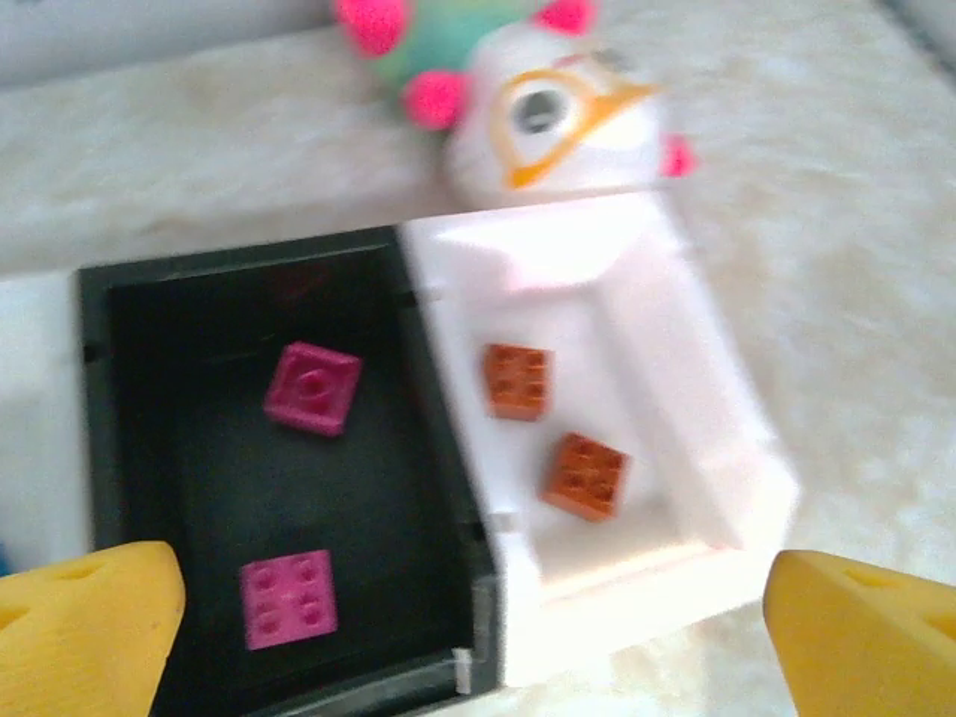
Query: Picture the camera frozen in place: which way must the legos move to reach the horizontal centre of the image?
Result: right
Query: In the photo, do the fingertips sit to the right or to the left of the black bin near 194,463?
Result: right
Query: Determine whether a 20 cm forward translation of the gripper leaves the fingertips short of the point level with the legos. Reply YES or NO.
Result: NO
